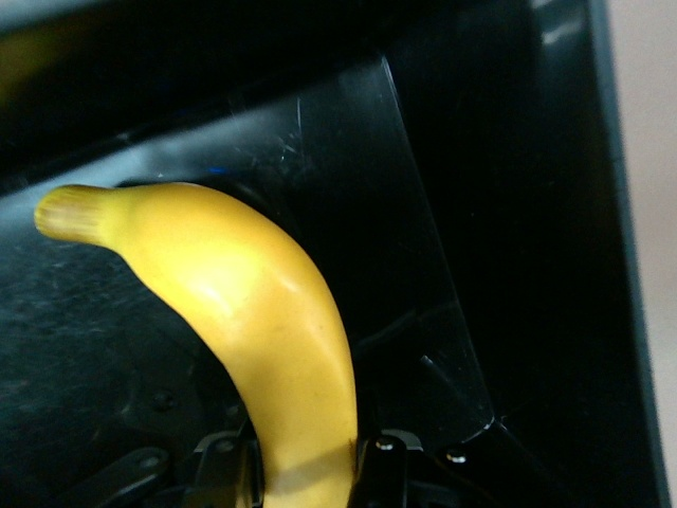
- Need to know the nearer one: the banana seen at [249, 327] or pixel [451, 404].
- the banana seen at [249, 327]
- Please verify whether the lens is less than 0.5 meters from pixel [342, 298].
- yes
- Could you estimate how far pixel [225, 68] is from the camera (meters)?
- 0.132 meters
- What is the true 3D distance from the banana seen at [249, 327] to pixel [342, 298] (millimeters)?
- 80 millimeters
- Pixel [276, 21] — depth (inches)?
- 4.4 inches
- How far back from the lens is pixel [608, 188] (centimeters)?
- 10.0 centimeters
